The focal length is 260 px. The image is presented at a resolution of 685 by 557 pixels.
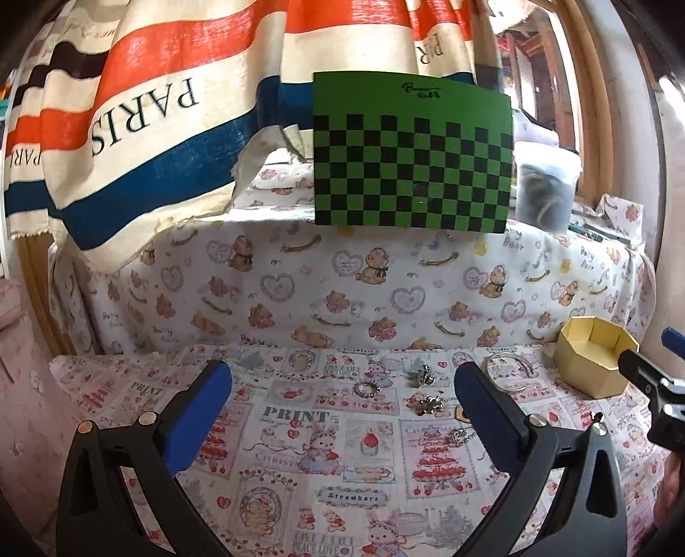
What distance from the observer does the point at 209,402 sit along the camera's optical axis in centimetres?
8.3

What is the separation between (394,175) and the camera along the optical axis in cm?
18.9

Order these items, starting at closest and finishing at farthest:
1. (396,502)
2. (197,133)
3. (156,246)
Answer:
(396,502) → (197,133) → (156,246)

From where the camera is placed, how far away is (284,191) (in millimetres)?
324

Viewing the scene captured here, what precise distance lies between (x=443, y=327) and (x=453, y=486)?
0.565 ft

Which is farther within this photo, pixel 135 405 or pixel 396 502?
pixel 135 405

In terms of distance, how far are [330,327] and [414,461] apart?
0.159 meters

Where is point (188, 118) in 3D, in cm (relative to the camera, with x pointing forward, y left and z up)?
(18.3, 14.6, 16.0)

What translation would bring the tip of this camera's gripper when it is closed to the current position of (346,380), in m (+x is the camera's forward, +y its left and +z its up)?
(0.103, -0.006, -0.053)

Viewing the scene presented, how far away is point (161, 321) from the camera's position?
0.279 m

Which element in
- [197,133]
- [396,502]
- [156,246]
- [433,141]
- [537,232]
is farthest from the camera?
[156,246]

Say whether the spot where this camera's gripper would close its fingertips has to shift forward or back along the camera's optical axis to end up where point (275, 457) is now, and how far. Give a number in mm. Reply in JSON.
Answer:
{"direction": "forward", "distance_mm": 23}

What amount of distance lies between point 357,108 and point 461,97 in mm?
86

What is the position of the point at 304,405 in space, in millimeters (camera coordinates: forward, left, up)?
(203, 30, -99)

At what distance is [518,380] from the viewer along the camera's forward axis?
21.6 cm

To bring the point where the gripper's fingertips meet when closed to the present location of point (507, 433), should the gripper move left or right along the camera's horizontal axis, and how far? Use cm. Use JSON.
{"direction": "right", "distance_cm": 5.1}

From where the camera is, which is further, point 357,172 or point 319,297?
point 319,297

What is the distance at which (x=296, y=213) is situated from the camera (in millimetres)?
258

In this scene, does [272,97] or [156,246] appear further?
[156,246]

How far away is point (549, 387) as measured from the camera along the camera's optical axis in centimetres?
19.8

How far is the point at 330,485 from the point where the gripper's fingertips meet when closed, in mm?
95

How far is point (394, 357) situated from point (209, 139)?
0.292 meters

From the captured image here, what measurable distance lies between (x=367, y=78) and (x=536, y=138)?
405mm

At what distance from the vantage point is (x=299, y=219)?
0.234 m

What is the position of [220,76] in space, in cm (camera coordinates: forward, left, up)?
(18.4, 12.4, 21.5)

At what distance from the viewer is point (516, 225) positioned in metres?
0.235

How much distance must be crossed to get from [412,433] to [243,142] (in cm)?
30.6
